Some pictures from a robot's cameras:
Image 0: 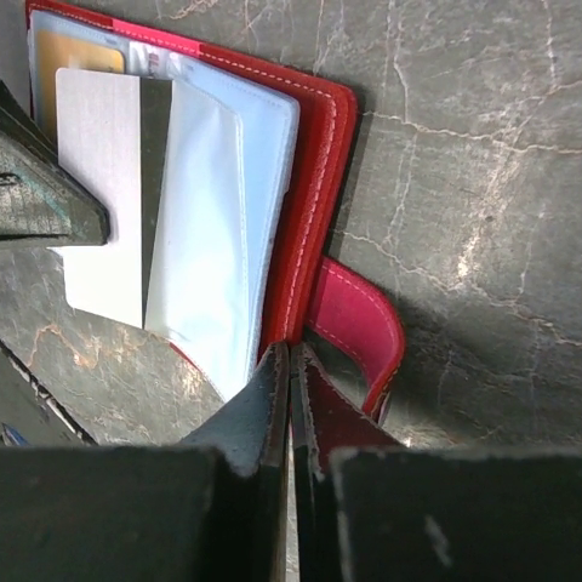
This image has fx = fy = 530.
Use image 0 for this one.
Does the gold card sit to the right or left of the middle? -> Left
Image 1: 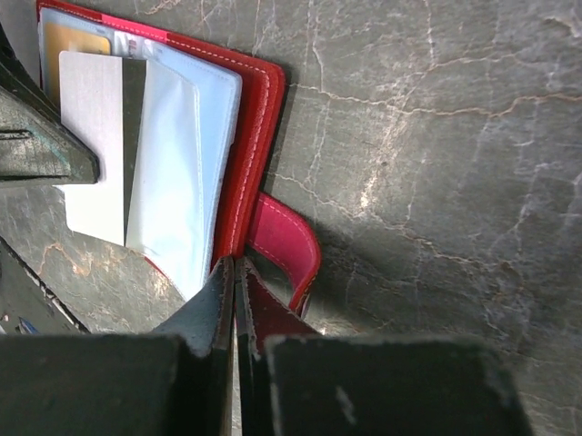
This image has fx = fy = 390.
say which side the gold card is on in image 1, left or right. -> Left
